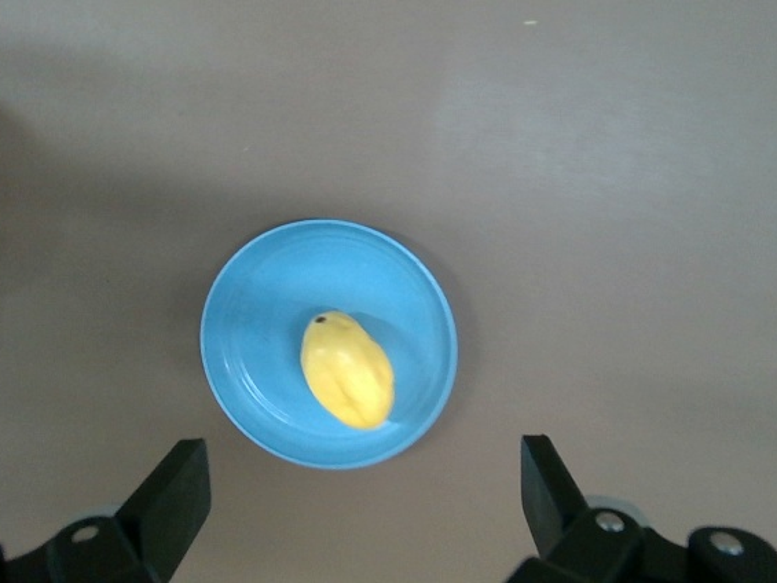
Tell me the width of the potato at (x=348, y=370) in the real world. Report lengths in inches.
Just about 2.3 in.
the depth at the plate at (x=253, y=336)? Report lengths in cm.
Its depth is about 42.7 cm.
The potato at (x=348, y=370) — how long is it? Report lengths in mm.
I make the potato at (x=348, y=370) about 84 mm.
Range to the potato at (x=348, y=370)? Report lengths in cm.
The potato at (x=348, y=370) sits about 37.2 cm away.
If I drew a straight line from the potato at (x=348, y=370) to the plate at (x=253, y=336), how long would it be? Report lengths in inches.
Around 3.9 in, point to point.
